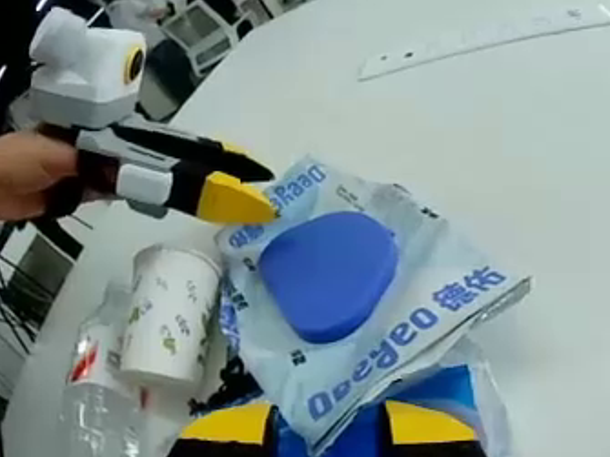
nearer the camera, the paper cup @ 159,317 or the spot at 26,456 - The paper cup @ 159,317
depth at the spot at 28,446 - 0.29 metres
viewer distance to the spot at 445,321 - 0.12 metres
